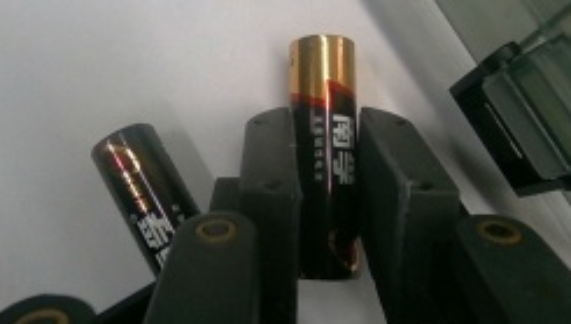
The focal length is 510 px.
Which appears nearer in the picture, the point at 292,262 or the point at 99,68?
the point at 292,262

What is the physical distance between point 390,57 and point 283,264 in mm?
62

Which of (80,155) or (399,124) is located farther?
(80,155)

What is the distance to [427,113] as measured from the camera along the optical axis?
114 mm

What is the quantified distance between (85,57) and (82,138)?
1.9 cm

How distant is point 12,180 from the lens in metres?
0.113

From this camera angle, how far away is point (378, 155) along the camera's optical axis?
0.081 m

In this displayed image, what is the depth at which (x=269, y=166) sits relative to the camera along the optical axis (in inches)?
3.07

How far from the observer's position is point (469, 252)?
6.5 cm

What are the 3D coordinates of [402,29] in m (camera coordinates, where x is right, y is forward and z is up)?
(0.027, 0.117, 0.031)

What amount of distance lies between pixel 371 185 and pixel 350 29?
48 mm

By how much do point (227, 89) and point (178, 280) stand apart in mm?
63

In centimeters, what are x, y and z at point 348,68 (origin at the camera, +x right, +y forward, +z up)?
(1.1, 8.9, 1.7)

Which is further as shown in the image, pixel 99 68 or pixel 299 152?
pixel 99 68

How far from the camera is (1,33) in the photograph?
0.386 feet

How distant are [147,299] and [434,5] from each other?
90 mm

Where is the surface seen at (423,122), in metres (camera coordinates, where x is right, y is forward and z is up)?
(0.031, 0.114, 0.009)

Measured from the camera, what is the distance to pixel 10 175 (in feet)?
0.373

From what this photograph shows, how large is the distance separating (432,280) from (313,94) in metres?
0.036

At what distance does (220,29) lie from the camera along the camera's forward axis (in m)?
0.117

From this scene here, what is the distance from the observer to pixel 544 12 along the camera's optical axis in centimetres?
7.8
